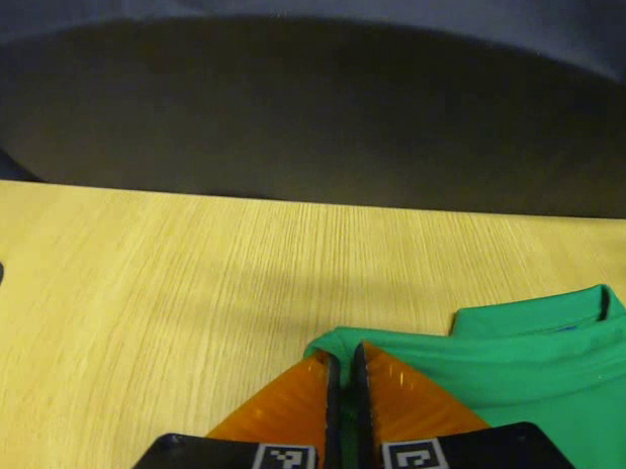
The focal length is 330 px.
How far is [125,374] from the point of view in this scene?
0.557 feet

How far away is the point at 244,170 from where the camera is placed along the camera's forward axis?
0.234 meters

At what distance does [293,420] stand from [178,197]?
0.239m

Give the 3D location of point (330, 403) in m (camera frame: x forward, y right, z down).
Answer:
(0.099, 0.003, 0.067)

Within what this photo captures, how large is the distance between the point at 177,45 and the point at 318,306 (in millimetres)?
204

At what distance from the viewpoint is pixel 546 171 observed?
0.638 feet

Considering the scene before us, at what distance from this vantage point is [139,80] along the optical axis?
0.170 metres

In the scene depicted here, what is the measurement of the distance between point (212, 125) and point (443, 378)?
22.6cm

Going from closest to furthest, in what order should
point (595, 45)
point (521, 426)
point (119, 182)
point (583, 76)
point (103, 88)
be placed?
point (521, 426) → point (595, 45) → point (583, 76) → point (103, 88) → point (119, 182)

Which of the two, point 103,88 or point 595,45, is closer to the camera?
point 595,45

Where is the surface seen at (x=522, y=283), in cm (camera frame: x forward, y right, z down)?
(20.8, 15.7, 4.8)

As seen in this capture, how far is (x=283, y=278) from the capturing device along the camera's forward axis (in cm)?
22.1

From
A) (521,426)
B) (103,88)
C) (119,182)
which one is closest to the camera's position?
(521,426)

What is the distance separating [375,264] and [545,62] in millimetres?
191

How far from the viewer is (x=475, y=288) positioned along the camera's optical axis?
20.9 cm

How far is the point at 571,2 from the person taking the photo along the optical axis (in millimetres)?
86

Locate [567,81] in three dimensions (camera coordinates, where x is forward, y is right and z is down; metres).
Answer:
(0.130, 0.153, -0.103)

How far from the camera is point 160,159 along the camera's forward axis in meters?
0.232

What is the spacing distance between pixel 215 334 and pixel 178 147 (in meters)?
0.151

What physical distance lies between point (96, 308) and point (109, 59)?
198 millimetres

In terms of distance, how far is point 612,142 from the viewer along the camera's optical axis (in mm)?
156

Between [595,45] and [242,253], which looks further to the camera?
[242,253]
